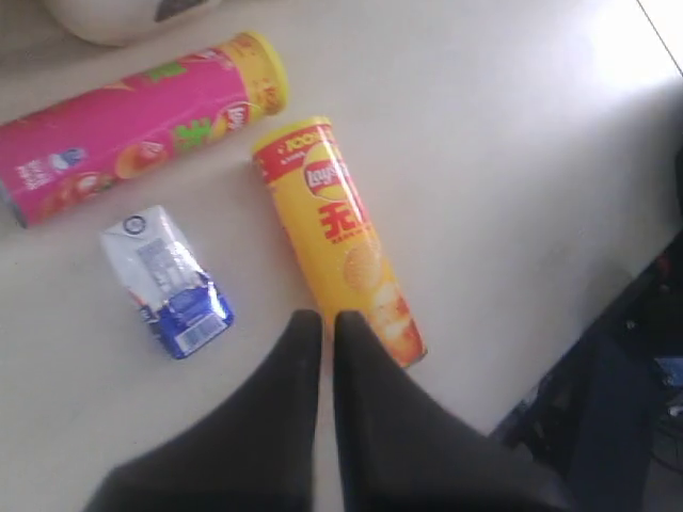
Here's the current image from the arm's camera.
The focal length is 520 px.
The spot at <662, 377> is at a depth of 58 centimetres.
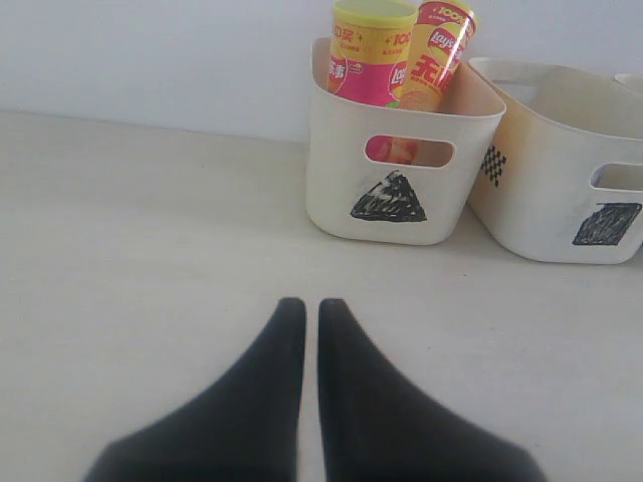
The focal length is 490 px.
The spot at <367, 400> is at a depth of 7 centimetres.
